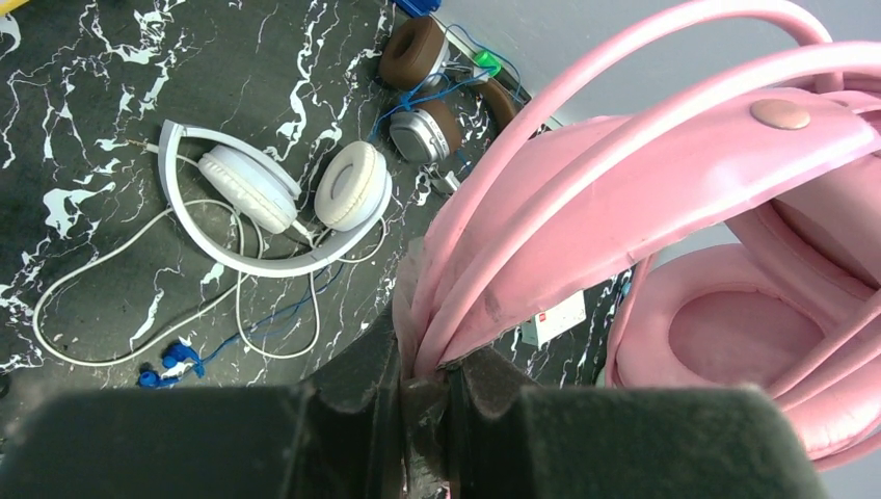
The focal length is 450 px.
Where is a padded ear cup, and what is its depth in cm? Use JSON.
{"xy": [353, 181], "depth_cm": 41.9}
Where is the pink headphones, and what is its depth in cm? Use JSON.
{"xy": [747, 155], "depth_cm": 9.3}
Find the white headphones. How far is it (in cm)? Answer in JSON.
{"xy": [240, 171], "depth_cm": 36.3}
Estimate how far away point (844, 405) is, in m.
0.159
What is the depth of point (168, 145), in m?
0.336
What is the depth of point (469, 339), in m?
0.097
